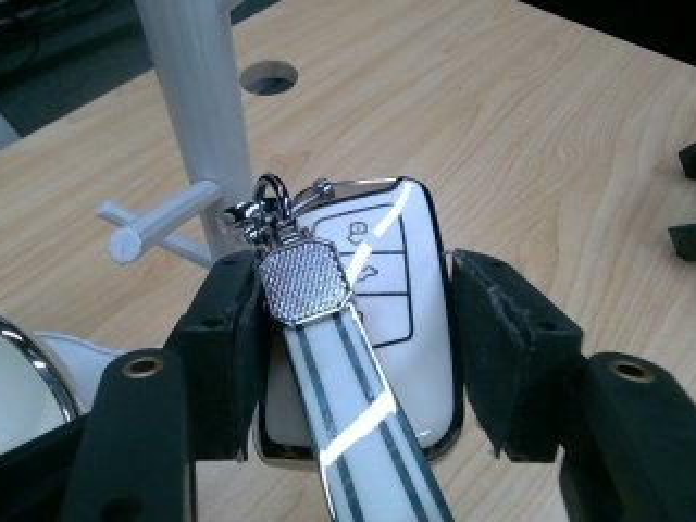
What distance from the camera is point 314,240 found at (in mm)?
98

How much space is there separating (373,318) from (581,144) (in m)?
0.322

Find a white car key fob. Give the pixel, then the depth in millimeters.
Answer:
(383, 270), 106 millimeters

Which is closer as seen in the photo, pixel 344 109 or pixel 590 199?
pixel 590 199

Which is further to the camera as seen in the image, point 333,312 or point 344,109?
point 344,109

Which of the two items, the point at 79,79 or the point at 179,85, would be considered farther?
the point at 79,79

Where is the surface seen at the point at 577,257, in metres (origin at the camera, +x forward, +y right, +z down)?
(0.299, 0.139, -0.002)

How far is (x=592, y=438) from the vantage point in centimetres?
6.7

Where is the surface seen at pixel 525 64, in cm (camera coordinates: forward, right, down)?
(41.3, 15.0, -16.8)

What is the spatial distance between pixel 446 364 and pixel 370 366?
0.022m

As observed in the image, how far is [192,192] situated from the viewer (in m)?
0.120

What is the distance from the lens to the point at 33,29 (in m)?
1.581

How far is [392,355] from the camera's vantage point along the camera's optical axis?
0.096 meters

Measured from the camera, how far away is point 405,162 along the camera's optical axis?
0.342m

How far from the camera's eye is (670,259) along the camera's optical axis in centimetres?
30.1

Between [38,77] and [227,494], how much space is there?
5.534ft

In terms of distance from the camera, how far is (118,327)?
0.259 m

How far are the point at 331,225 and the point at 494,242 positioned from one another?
0.210 meters

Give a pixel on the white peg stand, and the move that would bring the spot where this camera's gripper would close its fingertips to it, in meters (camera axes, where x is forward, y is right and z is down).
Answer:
(199, 98), offset (0.000, -0.038, -0.048)
